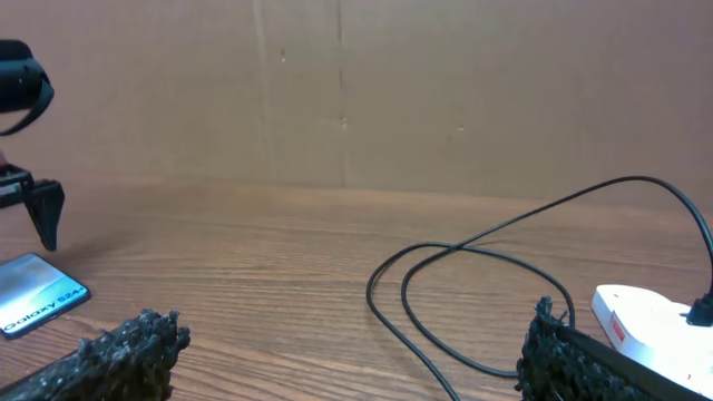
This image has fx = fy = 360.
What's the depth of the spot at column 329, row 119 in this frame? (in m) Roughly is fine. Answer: About 0.62 m.
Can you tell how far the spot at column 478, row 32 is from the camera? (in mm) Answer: About 516 mm.
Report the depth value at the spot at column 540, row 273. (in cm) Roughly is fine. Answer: About 41 cm.
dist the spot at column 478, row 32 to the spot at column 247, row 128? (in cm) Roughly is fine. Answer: About 41 cm.
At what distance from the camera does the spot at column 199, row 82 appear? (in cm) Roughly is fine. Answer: About 65 cm.
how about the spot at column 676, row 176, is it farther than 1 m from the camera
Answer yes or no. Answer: No.
